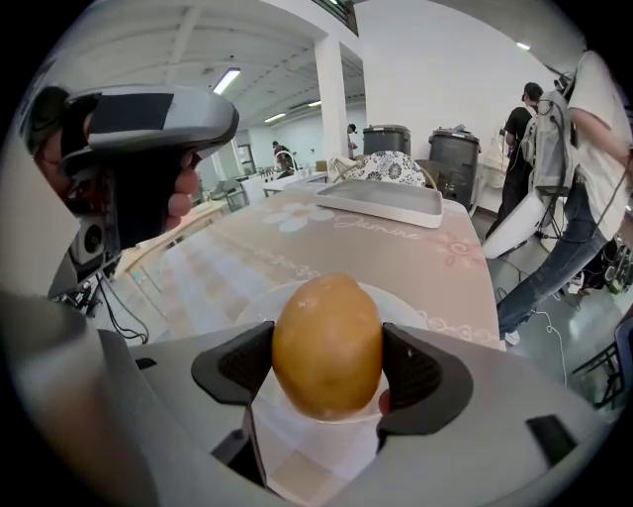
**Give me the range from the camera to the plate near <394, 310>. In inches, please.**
4.8 inches

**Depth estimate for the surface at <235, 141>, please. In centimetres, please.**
392.0 centimetres

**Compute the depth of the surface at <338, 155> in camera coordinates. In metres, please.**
1.216 metres

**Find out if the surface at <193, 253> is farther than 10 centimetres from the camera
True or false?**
True

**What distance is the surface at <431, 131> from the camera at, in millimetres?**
1424 millimetres

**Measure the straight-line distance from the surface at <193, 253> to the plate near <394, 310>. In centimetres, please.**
37.1 centimetres

